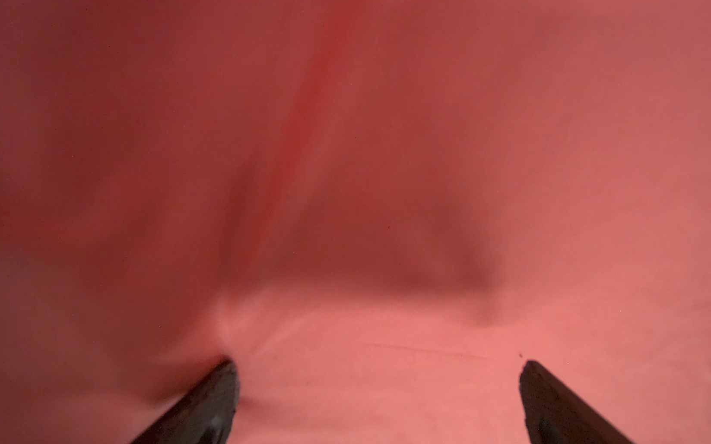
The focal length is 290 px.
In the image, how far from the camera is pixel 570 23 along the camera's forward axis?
0.065 meters

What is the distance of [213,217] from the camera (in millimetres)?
77

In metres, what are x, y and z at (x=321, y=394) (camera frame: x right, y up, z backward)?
(-0.012, -0.059, -0.110)

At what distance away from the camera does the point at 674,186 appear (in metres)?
0.087

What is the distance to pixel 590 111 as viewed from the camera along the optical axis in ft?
0.245

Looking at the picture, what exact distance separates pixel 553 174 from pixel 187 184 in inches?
3.92

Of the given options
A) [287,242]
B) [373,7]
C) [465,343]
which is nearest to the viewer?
[373,7]

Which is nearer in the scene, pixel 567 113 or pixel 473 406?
pixel 567 113

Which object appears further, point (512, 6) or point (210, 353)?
point (210, 353)

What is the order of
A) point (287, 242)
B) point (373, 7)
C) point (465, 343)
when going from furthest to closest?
point (465, 343) > point (287, 242) > point (373, 7)

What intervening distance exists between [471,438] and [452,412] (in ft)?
0.081

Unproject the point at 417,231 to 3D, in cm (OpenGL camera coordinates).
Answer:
(1.9, -0.3, -8.6)

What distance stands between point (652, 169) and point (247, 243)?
0.124 meters

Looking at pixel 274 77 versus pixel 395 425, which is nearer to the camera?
pixel 274 77

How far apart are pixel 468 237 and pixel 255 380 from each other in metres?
0.084

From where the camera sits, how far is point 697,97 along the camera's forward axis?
7.5 cm

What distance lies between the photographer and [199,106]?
0.067m

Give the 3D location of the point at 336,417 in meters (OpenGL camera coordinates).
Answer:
(-0.007, -0.072, -0.117)

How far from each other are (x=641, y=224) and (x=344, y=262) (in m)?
0.103

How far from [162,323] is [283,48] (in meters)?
0.077

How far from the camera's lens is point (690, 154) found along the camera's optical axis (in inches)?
3.25

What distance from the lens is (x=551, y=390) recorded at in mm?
74

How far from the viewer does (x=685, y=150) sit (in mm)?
82
